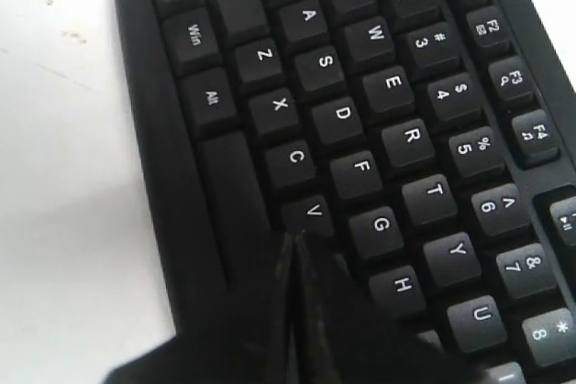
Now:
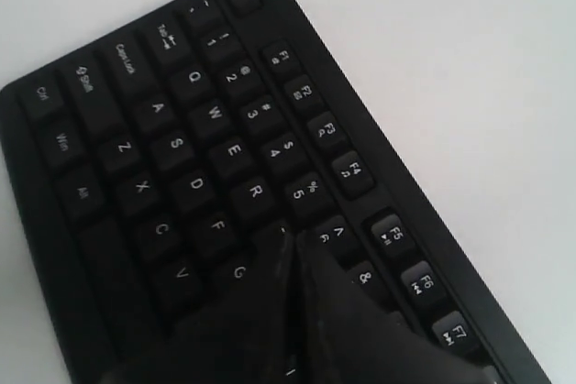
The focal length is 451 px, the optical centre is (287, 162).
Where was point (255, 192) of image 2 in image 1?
[411, 137]
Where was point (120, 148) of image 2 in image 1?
[260, 54]
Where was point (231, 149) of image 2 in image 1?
[389, 81]
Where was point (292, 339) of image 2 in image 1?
on the gripper
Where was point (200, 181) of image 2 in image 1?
[347, 111]
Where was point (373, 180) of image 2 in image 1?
[558, 150]
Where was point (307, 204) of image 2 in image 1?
[473, 163]
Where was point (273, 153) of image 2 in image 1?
[440, 94]
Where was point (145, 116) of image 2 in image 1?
[292, 23]
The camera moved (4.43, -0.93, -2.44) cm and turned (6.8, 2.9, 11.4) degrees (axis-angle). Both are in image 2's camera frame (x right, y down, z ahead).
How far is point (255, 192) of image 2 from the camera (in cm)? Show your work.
Match in image 1: (411, 137)
Lens distortion: small
Corrected for the turn = (411, 137) rotated by (-6.8, -2.9, -11.4) degrees = (385, 169)
Shift in x = 385 - 255 = 130 px
Pixels from centre = 385 - 287 = 98 px
Depth = (focal length * move right - pixels from centre * move ahead) / shift = (451 * 4.43 - 98 * (-2.44)) / 130 = (1997.93 - (-239.12)) / 130 = 2237.05 / 130 = 17.2 cm
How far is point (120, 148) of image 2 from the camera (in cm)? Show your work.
Match in image 1: (260, 54)
Lens distortion: small
Corrected for the turn = (260, 54) rotated by (-6.8, -2.9, -11.4) degrees = (223, 118)
Shift in x = 223 - 120 = 103 px
Pixels from centre = 223 - 287 = -64 px
Depth = (focal length * move right - pixels from centre * move ahead) / shift = (451 * 4.43 - (-64) * (-2.44)) / 103 = (1997.93 - 156.16) / 103 = 1841.77 / 103 = 17.9 cm
